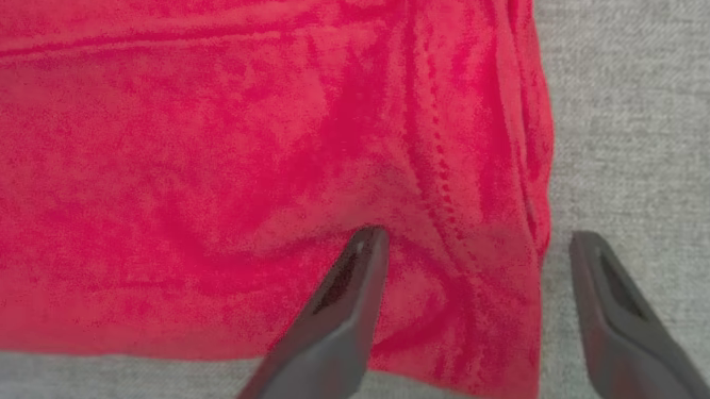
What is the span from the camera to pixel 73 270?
0.408 ft

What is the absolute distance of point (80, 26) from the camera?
0.12 meters

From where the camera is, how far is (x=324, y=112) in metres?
0.11

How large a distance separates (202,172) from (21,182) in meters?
0.04

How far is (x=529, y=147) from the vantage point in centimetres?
9.7

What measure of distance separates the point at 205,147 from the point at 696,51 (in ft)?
0.34

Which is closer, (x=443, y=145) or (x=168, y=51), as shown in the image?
(x=443, y=145)

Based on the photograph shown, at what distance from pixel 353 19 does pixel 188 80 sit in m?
0.04

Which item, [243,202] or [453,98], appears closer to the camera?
[453,98]

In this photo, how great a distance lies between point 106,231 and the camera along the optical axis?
122 millimetres

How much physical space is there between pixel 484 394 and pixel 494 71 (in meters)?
0.07

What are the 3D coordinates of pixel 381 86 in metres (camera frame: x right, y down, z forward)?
(0.005, -0.021, 0.100)

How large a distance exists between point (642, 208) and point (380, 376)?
2.62 inches

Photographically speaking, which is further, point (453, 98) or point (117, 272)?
point (117, 272)

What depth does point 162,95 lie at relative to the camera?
0.12 meters

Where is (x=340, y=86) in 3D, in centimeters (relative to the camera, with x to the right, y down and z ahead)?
(-0.3, -2.2, 10.5)

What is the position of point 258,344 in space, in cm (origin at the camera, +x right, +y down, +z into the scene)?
(-2.0, 3.1, 11.7)

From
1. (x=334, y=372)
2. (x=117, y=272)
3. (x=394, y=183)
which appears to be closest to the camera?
(x=334, y=372)

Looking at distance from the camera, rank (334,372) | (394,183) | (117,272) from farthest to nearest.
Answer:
(117,272), (394,183), (334,372)

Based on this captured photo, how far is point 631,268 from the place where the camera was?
0.326 feet

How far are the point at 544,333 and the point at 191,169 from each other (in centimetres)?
8.2

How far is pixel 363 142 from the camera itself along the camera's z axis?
0.10 m

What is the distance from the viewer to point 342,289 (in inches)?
3.63
